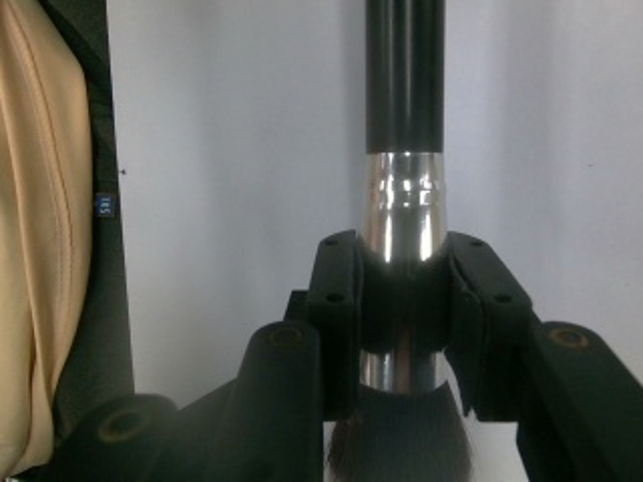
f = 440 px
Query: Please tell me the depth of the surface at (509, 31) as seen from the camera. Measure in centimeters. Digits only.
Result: 13.8
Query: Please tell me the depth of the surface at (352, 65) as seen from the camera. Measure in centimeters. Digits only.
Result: 15.1
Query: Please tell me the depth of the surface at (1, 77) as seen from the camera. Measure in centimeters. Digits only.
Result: 22.2
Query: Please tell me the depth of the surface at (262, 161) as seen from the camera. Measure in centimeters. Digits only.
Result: 16.1
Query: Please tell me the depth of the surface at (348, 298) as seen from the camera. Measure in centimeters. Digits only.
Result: 7.0
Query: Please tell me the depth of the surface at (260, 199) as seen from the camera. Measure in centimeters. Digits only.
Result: 16.3
